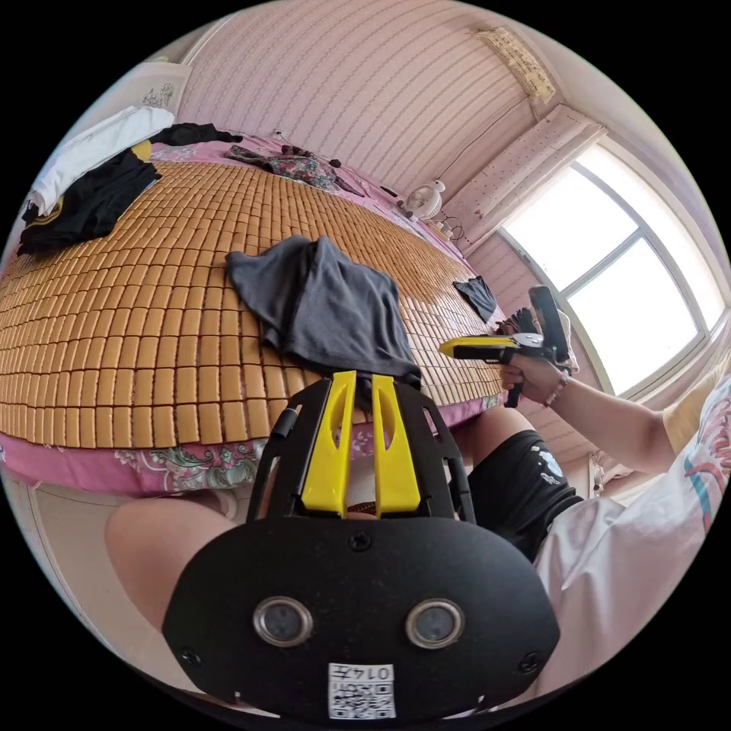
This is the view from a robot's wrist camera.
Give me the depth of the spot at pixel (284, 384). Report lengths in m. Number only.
0.267
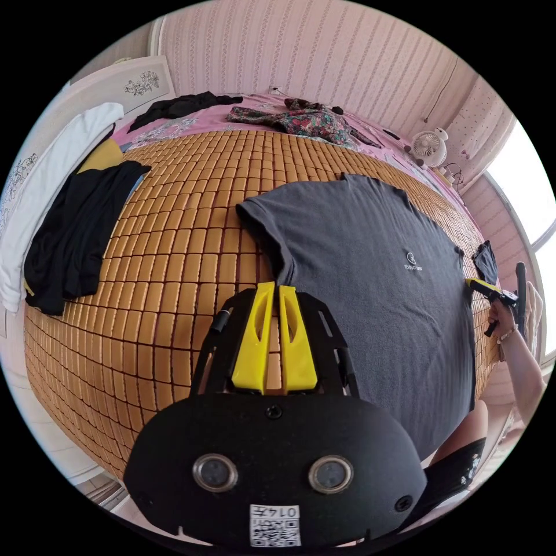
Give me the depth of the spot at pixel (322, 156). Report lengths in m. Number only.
0.403
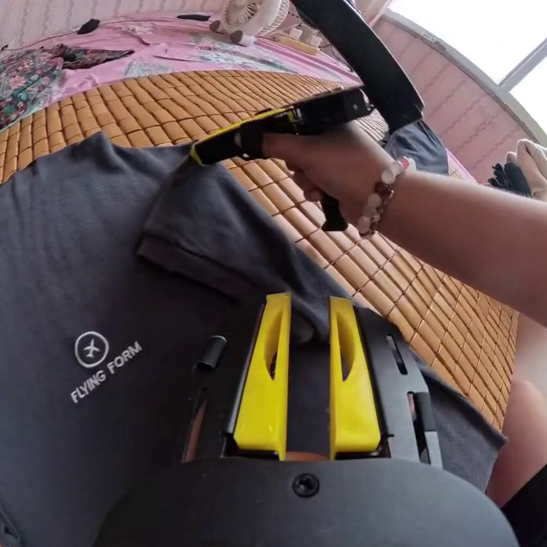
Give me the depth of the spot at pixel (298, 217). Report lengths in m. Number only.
0.307
